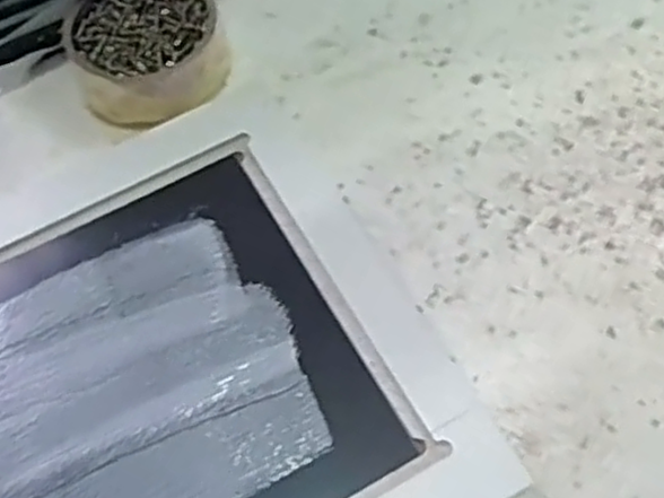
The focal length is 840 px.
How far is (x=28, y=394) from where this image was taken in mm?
389

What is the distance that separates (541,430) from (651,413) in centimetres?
5.2

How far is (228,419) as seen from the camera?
0.38 m

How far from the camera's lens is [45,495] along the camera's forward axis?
1.200 ft

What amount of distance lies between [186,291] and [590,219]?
21.0cm

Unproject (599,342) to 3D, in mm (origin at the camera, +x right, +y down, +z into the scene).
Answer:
(128, 45, 402)

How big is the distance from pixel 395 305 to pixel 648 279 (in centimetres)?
12.7

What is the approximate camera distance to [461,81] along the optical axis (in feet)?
1.58

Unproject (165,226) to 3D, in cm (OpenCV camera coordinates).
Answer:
(-8.6, -1.1, 43.1)

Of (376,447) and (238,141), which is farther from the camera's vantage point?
(238,141)

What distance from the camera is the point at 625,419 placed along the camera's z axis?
38.4cm

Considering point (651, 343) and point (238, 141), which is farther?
point (238, 141)

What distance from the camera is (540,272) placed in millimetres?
422

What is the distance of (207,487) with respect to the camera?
0.36 meters

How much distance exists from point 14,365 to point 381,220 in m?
0.20

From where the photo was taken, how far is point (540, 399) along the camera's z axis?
1.279 ft

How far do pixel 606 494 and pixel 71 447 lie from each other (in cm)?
24.1

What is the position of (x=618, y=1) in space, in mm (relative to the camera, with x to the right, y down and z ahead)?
(170, -146, 504)

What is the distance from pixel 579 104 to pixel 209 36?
8.16 inches

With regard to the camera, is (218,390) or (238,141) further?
(238,141)

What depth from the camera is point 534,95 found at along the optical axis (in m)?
0.47
